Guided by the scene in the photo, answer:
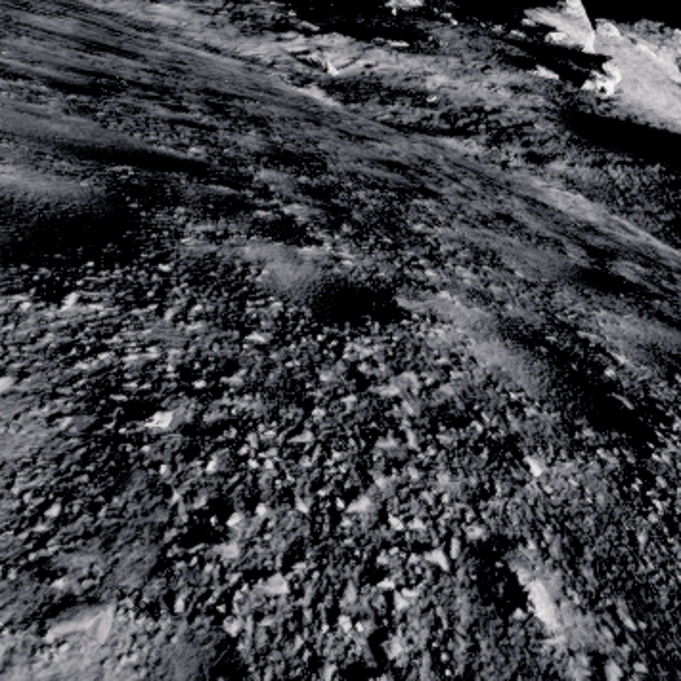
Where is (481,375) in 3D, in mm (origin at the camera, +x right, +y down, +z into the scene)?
(513, 117, 2385)

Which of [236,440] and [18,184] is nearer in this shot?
[236,440]

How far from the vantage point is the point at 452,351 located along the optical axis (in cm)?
252

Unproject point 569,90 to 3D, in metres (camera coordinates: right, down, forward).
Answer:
(15.84, -17.69, 43.16)

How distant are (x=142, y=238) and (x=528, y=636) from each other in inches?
73.9

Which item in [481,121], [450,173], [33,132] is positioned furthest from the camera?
[481,121]

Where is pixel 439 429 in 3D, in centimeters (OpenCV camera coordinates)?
(28, 25, 185)

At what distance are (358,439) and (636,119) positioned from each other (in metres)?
46.0

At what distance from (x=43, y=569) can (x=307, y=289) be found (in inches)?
68.7

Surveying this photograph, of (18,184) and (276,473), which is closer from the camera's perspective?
(276,473)

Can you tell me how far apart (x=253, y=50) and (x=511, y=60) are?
92.1ft

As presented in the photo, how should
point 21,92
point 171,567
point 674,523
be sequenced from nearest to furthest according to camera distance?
point 171,567 < point 674,523 < point 21,92

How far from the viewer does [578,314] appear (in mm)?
4028

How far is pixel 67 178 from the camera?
2.73m

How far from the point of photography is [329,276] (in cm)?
283

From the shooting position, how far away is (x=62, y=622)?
86 centimetres

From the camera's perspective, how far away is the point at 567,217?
11914 mm

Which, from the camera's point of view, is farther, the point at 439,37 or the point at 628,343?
the point at 439,37

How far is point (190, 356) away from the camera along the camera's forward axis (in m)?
1.67

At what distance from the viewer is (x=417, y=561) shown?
4.25 feet

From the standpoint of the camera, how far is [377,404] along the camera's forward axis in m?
1.85

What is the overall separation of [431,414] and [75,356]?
1.05 m

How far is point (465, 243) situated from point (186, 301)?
342cm
